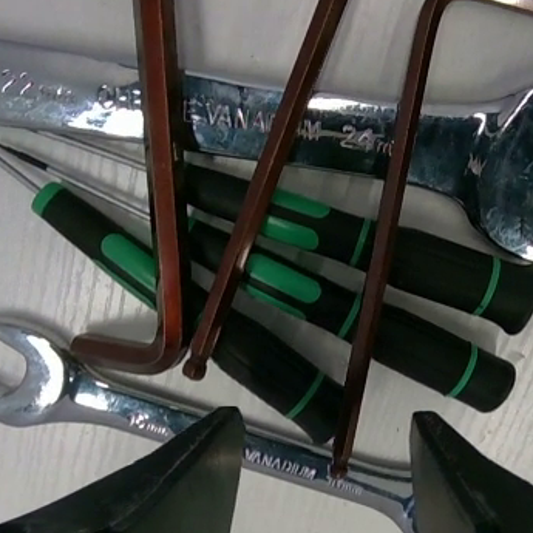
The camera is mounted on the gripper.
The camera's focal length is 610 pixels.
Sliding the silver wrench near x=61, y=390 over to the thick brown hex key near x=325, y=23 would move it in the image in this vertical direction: up.
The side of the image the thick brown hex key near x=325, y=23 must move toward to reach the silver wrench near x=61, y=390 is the left.
